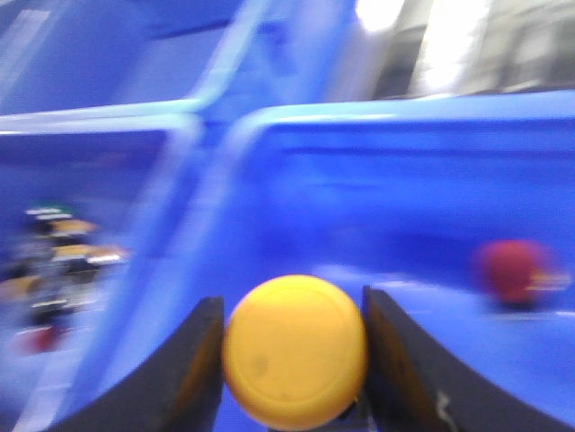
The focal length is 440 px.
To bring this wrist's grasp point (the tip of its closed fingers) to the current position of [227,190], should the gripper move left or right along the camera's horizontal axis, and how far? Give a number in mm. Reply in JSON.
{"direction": "left", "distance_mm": 41}

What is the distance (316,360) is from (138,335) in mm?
181

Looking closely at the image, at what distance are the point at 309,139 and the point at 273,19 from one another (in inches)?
6.28

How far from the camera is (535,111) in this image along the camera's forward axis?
20.2 centimetres

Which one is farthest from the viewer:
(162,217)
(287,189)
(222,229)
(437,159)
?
(287,189)

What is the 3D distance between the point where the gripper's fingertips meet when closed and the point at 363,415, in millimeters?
37

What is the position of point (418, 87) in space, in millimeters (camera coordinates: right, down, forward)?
(131, -122, 455)

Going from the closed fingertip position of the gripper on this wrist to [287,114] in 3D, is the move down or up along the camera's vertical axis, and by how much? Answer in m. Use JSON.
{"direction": "up", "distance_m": 0.090}

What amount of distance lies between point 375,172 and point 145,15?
57.9cm

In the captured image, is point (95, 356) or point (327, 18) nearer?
point (95, 356)

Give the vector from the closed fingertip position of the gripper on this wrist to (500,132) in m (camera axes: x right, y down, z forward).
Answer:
(0.102, -0.068, 0.100)

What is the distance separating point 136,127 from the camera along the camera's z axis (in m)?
0.349

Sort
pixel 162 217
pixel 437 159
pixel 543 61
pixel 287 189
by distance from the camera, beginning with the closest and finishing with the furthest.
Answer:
1. pixel 437 159
2. pixel 162 217
3. pixel 287 189
4. pixel 543 61

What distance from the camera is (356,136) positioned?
0.260 metres

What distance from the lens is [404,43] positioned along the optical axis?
1.640 ft

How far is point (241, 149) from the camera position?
28.8cm

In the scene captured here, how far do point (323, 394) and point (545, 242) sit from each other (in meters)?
0.274

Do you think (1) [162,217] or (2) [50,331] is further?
(2) [50,331]

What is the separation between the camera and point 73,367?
25.8cm

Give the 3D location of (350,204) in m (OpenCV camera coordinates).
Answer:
(0.048, -0.002, 0.351)

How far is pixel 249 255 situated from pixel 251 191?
0.147ft

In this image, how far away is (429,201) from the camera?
305 mm

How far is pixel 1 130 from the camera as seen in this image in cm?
46.9

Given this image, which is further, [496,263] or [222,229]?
[222,229]

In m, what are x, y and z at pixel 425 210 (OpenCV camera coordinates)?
(0.097, 0.002, 0.319)

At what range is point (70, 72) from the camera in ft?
2.112

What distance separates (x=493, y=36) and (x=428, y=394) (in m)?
0.468
